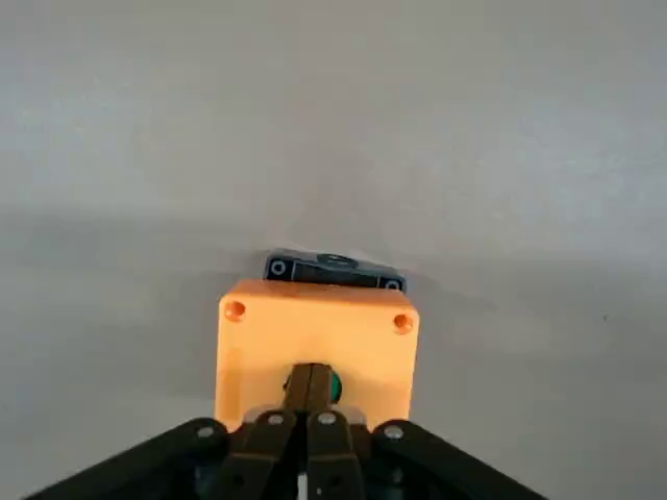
point x=128, y=327 observed depth	9.2 in
point x=2, y=204 depth value	8.8 in
closest between point x=436, y=207 and point x=348, y=465	Point x=348, y=465
point x=632, y=154 depth from viewpoint	8.9 in
Euclidean point x=34, y=153–point x=436, y=207	8.8 in
line length point x=632, y=154 to point x=206, y=365	10.7 in
true distance point x=348, y=465 to point x=128, y=327	7.6 in
